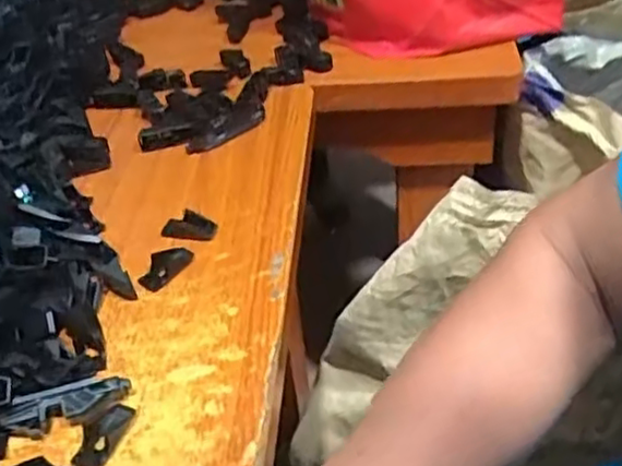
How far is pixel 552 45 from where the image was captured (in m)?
0.823

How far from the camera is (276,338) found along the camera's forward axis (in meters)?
0.453

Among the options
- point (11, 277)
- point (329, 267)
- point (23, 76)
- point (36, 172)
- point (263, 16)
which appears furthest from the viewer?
point (329, 267)

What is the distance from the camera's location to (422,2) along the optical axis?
72.7 centimetres

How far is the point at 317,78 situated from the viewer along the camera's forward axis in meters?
0.729

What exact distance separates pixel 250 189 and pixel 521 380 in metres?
0.314

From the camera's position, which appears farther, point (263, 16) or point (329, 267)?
point (329, 267)

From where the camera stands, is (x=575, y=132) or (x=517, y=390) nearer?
(x=517, y=390)

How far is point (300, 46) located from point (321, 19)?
0.150ft

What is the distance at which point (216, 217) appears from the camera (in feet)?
1.821

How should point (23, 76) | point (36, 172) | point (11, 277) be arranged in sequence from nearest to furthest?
1. point (11, 277)
2. point (36, 172)
3. point (23, 76)

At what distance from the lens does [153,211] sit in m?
0.566

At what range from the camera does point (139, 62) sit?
77.0 centimetres

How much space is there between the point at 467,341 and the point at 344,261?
1217mm

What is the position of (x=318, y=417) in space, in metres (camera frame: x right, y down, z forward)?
(0.006, 0.164, 0.652)

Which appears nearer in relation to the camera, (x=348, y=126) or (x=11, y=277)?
(x=11, y=277)

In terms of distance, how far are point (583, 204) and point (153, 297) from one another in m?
0.282

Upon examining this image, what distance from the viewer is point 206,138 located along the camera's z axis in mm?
636

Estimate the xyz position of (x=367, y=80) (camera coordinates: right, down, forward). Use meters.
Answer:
(0.057, -0.155, 0.738)

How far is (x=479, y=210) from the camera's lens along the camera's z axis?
484mm

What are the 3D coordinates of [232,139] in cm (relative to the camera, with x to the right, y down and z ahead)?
(-7.0, -8.4, 64.3)

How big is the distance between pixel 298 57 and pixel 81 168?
10.33 inches

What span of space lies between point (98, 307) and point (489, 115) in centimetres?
45.0
